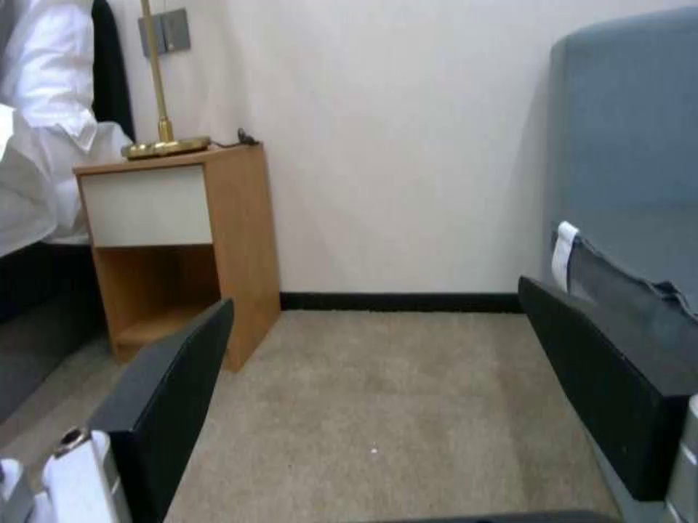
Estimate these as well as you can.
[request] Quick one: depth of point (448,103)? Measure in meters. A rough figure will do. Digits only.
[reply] 0.99
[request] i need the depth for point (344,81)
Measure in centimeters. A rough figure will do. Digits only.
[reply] 105
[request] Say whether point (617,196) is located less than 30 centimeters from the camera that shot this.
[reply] No
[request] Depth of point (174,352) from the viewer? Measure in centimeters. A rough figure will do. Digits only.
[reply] 9
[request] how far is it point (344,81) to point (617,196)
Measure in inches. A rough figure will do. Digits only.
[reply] 28
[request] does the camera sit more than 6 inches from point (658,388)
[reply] No
